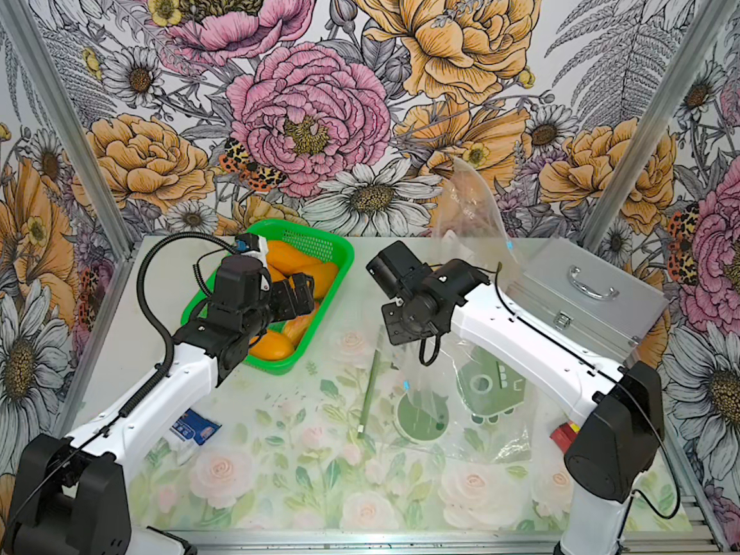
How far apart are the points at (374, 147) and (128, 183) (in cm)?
57.7
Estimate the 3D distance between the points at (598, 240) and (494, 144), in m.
0.41
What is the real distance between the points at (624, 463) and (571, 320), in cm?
49.8
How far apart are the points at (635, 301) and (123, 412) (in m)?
0.90
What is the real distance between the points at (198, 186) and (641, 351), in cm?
107.4
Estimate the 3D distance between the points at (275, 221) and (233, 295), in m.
0.60
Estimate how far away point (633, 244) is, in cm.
110.9
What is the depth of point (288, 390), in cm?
98.1
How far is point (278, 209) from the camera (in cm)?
120.3
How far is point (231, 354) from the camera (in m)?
0.61
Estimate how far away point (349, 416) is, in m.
0.94
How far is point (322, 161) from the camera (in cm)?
108.9
